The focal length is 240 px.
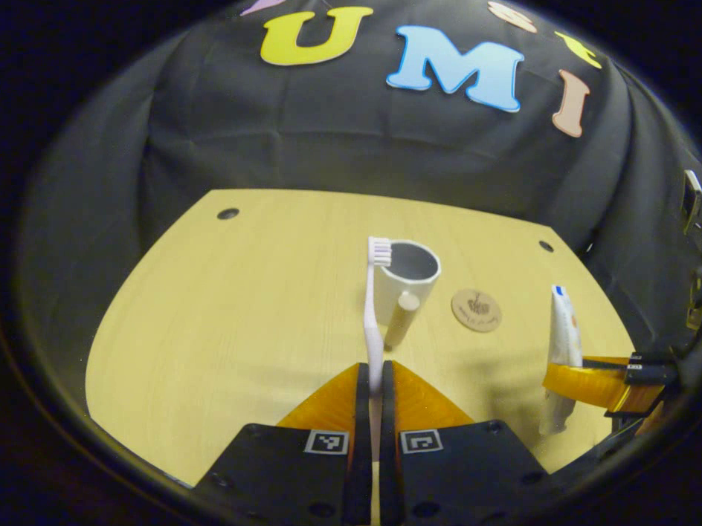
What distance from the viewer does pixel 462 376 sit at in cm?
24.8

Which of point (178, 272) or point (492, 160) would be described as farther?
point (492, 160)

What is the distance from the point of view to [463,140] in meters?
0.49

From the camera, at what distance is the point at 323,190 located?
643mm

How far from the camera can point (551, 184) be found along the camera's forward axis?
19.46 inches

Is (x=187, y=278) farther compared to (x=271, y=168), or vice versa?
(x=271, y=168)

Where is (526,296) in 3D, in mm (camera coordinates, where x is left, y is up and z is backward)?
(-345, -73, -373)

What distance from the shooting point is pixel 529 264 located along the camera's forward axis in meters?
0.46

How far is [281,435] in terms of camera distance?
0.06 meters

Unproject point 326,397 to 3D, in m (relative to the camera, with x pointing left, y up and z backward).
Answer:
(0.013, -0.071, -0.094)

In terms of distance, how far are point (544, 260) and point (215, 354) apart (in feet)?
2.42

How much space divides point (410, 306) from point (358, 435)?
0.546 feet

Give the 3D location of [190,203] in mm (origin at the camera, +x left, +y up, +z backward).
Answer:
(597, 251, -704)

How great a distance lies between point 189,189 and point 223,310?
64.2 cm

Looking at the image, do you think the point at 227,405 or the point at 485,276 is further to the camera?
the point at 485,276

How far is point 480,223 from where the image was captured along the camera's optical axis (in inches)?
22.52

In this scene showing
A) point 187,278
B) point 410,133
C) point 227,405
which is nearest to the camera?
point 227,405

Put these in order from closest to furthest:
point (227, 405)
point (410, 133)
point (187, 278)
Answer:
1. point (227, 405)
2. point (187, 278)
3. point (410, 133)

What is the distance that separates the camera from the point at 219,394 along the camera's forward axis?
8.14 inches

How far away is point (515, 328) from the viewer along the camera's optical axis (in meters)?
0.31

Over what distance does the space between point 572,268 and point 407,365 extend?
2.018 feet

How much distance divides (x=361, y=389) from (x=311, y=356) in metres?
0.18

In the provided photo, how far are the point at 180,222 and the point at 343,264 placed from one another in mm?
470
